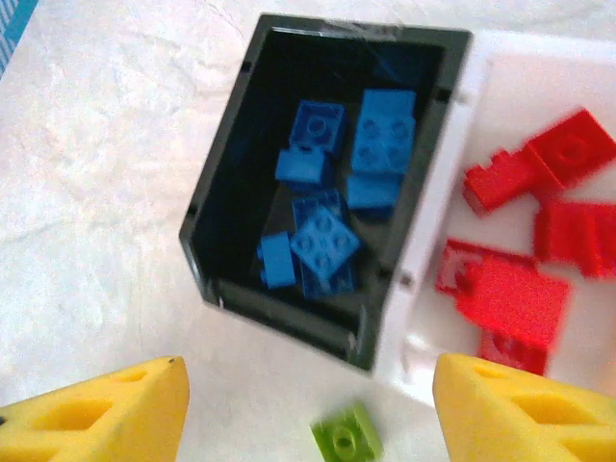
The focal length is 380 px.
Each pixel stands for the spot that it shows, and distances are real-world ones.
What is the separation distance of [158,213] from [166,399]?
0.864 ft

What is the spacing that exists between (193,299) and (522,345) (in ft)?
0.733

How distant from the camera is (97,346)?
319 millimetres

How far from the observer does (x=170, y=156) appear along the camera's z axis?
1.074ft

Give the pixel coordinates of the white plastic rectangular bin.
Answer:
(441, 183)

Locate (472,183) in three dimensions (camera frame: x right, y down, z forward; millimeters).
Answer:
(93, -27, 208)

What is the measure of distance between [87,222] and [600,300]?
392mm

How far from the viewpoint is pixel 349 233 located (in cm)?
21.6

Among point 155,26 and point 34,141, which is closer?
point 155,26

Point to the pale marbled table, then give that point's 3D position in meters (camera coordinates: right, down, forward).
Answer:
(96, 192), at (-0.192, -0.037, 0.349)

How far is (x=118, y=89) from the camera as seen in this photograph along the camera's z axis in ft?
1.189

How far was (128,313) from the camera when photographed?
314 millimetres

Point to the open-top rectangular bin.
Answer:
(226,183)

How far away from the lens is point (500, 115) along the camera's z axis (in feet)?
0.790

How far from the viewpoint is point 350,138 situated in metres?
0.264

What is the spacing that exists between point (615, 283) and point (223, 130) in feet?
0.767

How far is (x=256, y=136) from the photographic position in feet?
0.784

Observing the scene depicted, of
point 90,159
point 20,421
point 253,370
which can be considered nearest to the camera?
point 20,421

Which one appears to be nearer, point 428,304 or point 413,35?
point 413,35

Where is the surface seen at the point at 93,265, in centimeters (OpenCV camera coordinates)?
(-18.7, 2.9, 33.5)
